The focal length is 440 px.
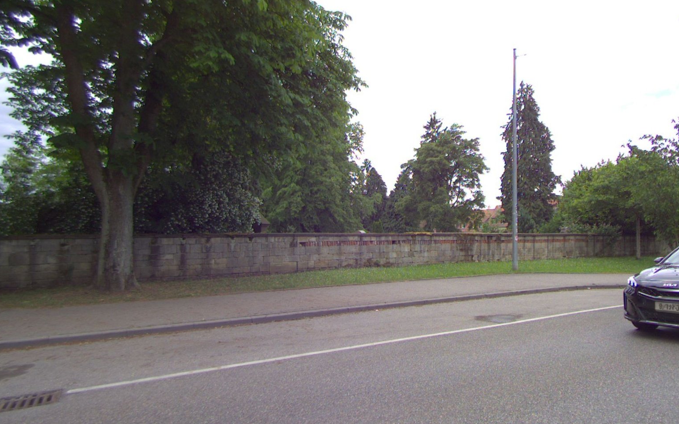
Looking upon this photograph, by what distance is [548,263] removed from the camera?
1747 centimetres

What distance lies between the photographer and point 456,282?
12.0 metres

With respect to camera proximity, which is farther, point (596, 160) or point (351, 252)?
point (596, 160)

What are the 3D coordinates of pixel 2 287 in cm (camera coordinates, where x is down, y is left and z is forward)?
(179, 821, 1135)

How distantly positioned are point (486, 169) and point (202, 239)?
44.3 metres

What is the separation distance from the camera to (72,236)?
12.3m

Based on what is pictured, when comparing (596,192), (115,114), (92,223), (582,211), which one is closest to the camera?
(115,114)

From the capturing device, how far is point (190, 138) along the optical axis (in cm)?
1671

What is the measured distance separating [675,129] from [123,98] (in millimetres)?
21675

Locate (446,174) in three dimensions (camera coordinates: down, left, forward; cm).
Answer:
(-488, -1475, 5863)

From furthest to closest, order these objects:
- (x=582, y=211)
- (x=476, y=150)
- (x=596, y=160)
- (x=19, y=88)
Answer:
(x=476, y=150) → (x=596, y=160) → (x=582, y=211) → (x=19, y=88)

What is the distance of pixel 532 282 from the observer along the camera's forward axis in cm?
1216

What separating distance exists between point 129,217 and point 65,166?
215 centimetres

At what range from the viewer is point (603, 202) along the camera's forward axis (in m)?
23.2

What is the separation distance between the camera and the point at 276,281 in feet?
39.3

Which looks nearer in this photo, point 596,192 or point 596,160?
point 596,192

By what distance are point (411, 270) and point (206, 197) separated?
22.7 ft

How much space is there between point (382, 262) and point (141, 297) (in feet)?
30.4

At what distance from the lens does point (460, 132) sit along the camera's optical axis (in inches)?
2051

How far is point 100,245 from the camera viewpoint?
431 inches

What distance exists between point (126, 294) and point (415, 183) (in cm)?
4648

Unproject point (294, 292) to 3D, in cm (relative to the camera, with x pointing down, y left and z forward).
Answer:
(186, 105, 1054)

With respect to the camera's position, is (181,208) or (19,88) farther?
(19,88)
